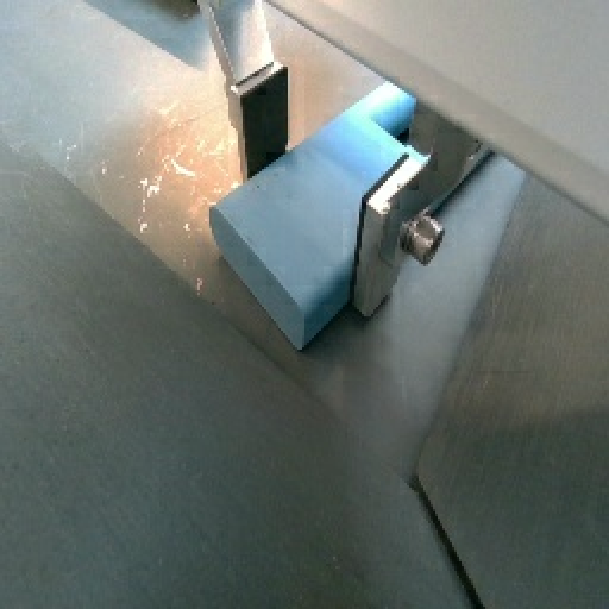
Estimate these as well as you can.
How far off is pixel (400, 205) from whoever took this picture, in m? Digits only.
0.109
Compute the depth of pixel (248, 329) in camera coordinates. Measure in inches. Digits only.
5.3
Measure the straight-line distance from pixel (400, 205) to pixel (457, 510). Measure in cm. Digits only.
6.3
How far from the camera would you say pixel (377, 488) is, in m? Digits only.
0.096
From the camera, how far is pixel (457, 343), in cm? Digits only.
13.5
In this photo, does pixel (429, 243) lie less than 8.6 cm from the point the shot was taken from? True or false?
False.
